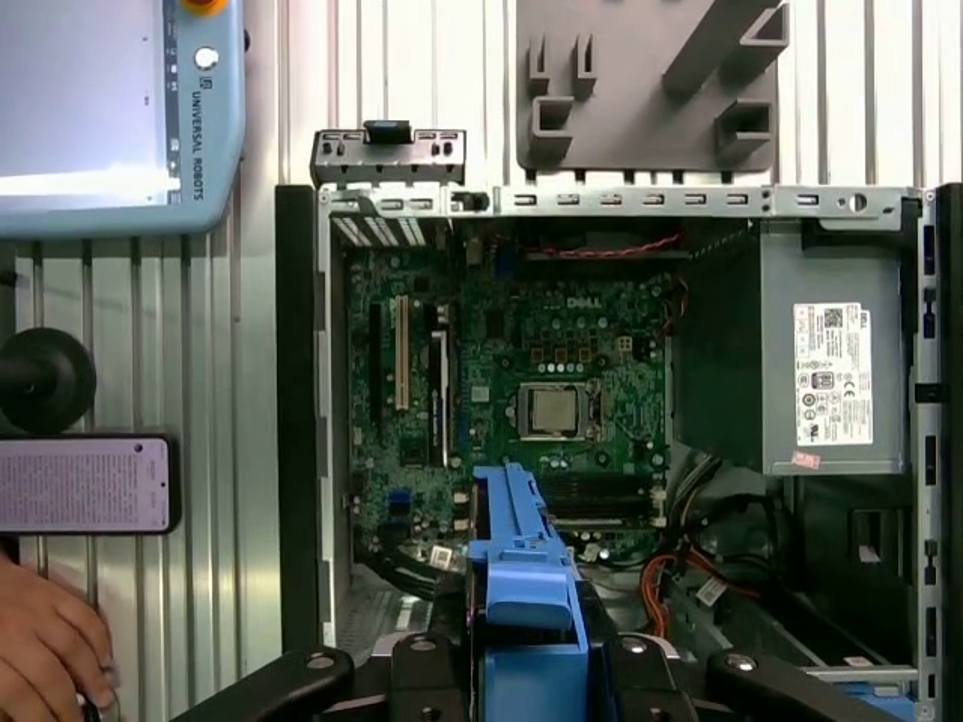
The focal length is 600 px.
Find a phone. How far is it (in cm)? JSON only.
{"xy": [71, 482], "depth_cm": 45.9}
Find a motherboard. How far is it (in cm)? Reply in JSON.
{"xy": [483, 367], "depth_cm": 45.8}
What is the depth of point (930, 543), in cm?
31.3
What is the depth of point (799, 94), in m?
0.482
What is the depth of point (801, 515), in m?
0.462
